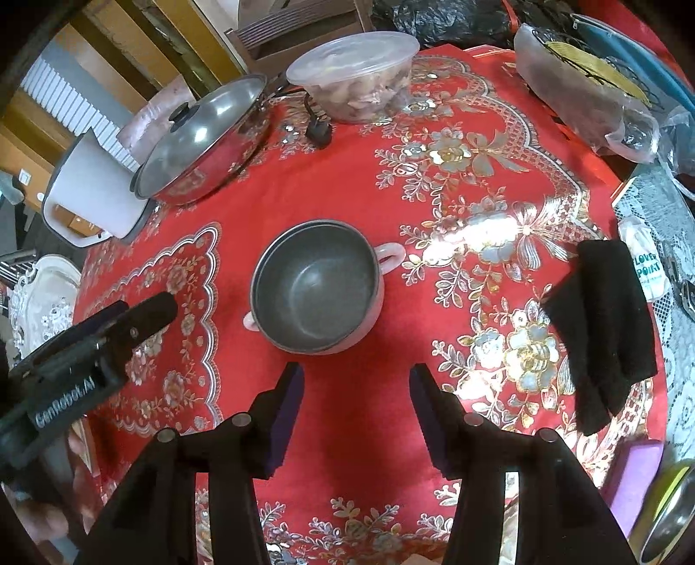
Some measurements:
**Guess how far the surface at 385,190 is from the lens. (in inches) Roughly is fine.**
roughly 10 in

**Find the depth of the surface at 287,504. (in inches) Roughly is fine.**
roughly 7 in

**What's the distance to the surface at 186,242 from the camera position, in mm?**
roughly 324 mm

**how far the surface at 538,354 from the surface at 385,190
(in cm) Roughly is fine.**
roughly 21 cm

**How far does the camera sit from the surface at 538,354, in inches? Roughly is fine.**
roughly 7 in

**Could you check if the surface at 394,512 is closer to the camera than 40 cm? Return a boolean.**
true

